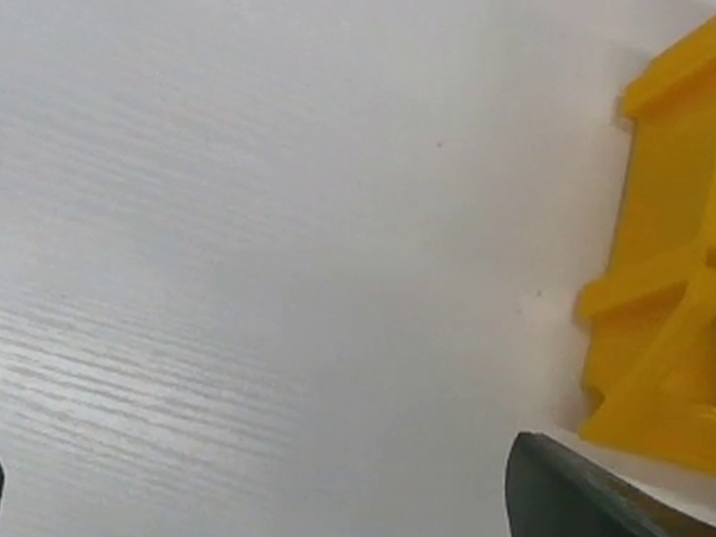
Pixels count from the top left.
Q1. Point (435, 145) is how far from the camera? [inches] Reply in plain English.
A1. 14.4 inches.

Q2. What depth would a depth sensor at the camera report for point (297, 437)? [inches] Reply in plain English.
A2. About 12.5 inches.

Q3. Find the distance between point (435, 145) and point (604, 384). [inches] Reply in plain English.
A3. The distance is about 4.3 inches.

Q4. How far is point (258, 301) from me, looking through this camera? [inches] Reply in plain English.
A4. 12.8 inches from the camera.

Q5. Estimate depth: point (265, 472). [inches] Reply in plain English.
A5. That's 12.3 inches.

